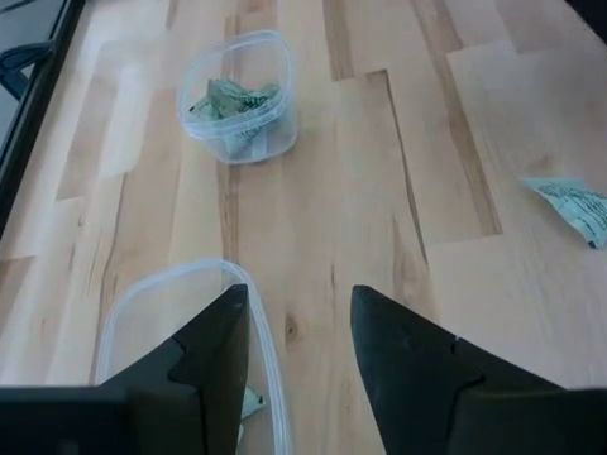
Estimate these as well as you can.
The gripper's remaining advance to be level with the small bin seen at x=166, y=298 is 16cm.
The horizontal offset in the image from the tool tip to the green packet seen at x=596, y=214 is 16cm right.
In the gripper's forward direction, the gap from the tips to the green packet seen at x=596, y=214 measures 10cm.
To reach the small bin seen at x=166, y=298, the hand has to go left.
